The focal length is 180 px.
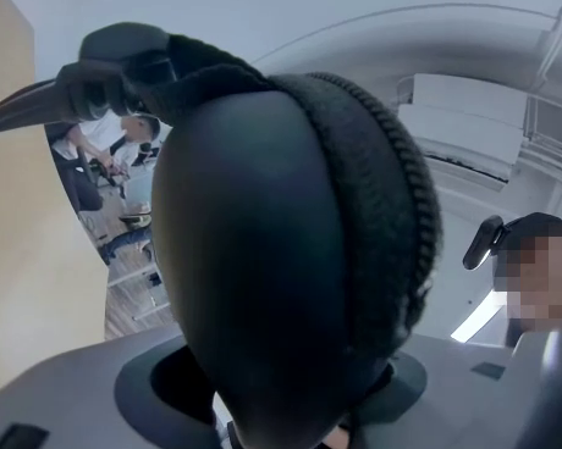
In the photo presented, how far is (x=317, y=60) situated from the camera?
143.2 cm

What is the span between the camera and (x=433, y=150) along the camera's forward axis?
1.243 meters

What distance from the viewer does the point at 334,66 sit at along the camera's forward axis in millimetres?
1602

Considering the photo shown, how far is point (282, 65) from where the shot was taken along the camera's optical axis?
60.10 inches

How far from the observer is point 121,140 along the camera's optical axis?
1.882m

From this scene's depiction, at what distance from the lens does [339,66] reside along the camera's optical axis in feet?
5.224

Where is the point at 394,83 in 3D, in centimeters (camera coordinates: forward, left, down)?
(145.1, -115.0, -141.5)

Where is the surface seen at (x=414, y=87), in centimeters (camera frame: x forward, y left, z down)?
(108.4, -105.6, -107.1)

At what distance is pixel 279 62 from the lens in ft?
4.731

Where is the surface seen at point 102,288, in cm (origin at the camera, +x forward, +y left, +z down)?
(47.9, 64.4, 23.2)

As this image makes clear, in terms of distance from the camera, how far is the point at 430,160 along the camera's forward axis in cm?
129.1

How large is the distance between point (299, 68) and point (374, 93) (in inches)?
33.56

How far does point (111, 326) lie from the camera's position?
4.386ft

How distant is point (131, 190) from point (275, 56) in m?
4.783
